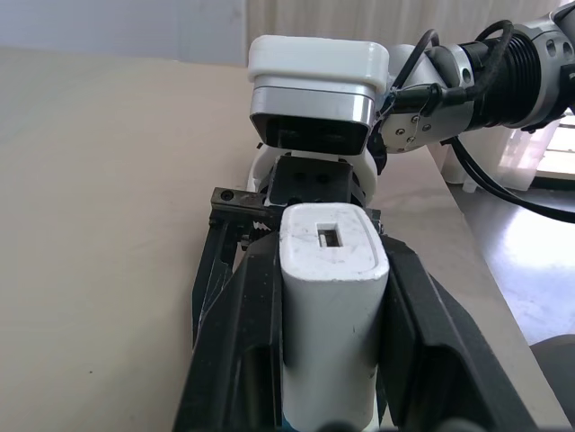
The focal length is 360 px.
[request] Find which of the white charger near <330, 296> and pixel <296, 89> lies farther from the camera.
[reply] Pixel <296, 89>, I'd say.
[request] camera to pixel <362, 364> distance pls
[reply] About 7.5 centimeters.
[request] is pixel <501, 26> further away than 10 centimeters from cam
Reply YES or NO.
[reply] YES
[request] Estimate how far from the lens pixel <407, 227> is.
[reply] 25.9 centimeters, roughly.
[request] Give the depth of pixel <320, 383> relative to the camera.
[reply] 7.7 centimeters.
